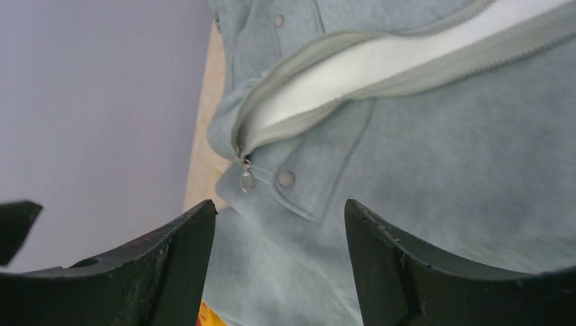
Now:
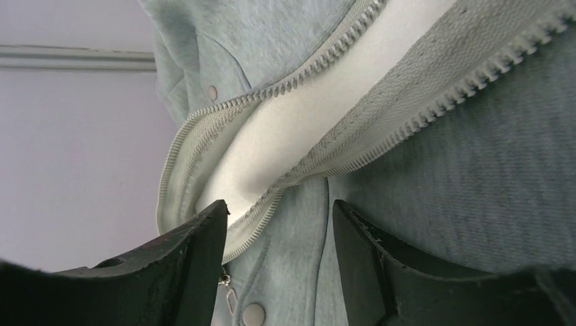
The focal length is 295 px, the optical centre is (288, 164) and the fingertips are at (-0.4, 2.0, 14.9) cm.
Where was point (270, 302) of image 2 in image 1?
[299, 173]
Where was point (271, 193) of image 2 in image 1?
[335, 101]
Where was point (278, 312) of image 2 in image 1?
[307, 178]
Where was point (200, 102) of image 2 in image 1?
[259, 23]
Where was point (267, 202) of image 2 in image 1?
[329, 107]
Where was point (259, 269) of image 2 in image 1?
[295, 154]
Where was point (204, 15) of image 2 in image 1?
out of view
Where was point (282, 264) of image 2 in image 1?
[318, 150]
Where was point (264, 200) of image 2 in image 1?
[328, 105]
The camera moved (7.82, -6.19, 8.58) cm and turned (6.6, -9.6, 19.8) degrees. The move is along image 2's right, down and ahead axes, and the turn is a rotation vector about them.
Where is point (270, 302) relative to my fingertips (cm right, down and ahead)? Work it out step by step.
In image 1: (299, 173)
Lens distortion: small
With the camera's turn undone = (299, 173) rotated by (-6.6, 9.6, -19.8) degrees = (357, 194)
Shift in y = 194 − 302 = -108 px
Pixels from centre = 194 − 164 = 30 px
Depth = (focal length × move down − pixels from centre × move ahead) ÷ shift = (295 × (-6.19) − 30 × 8.58) ÷ (-108) = (-1826.05 − 257.4) ÷ (-108) = -2083.45 ÷ (-108) = 19.3 cm
Right of the camera = (x − centre x) × depth ÷ focal length = (270 − 288) × 19.3 ÷ 295 = -1.2 cm
Down from the camera = (y − centre y) × depth ÷ focal length = (302 − 164) × 19.3 ÷ 295 = 9.0 cm
From the fingertips = (right, down, depth) − fingertips = (-1.2, 9.0, 19.3) − (-0.4, 2.0, 14.9) = (-0.8, 7.0, 4.4) cm
If I closed now, would that point be between the fingertips? no
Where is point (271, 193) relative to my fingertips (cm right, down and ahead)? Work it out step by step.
In image 1: (335, 101)
Lens distortion: small
With the camera's turn undone = (335, 101) rotated by (-6.6, 9.6, -19.8) degrees = (366, 113)
Shift in x = 366 − 271 = 95 px
Pixels from centre = 366 − 288 = 78 px
Depth = (focal length × move right − pixels from centre × move ahead) ÷ shift = (295 × 7.82 − 78 × 8.58) ÷ 95 = (2306.9 − 669.24) ÷ 95 = 1637.66 ÷ 95 = 17.2 cm
Right of the camera = (x − centre x) × depth ÷ focal length = (271 − 288) × 17.2 ÷ 295 = -1.0 cm
Down from the camera = (y − centre y) × depth ÷ focal length = (193 − 164) × 17.2 ÷ 295 = 1.7 cm
From the fingertips = (right, down, depth) − fingertips = (-1.0, 1.7, 17.2) − (-0.4, 2.0, 14.9) = (-0.6, -0.3, 2.3) cm
If I closed now, would that point be between the fingertips? no
